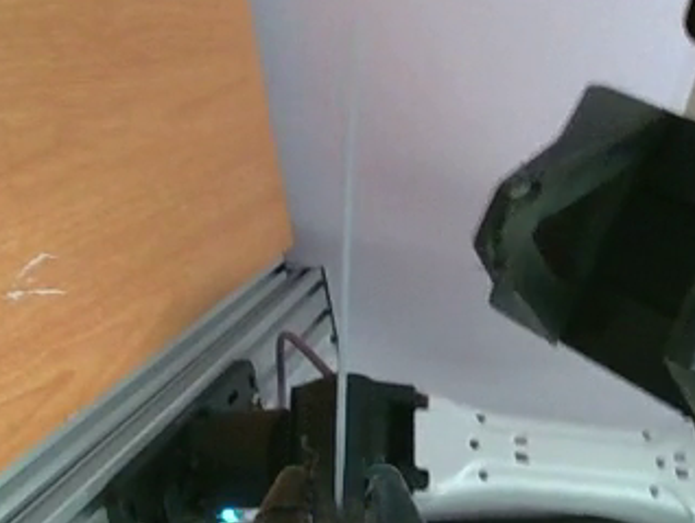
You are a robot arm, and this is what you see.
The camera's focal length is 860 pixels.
the spot at (648, 366) camera range (cm)	22
the spot at (656, 364) camera range (cm)	22
the spot at (254, 335) camera range (cm)	69
